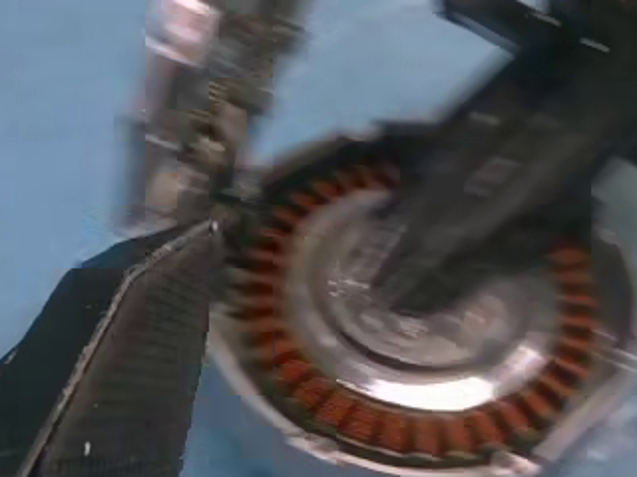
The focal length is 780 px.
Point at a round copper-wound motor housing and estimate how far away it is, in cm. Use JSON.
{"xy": [415, 426], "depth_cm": 14.0}
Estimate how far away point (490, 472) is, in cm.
13.8
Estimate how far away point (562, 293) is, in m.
0.158
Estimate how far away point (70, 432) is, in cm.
6.2
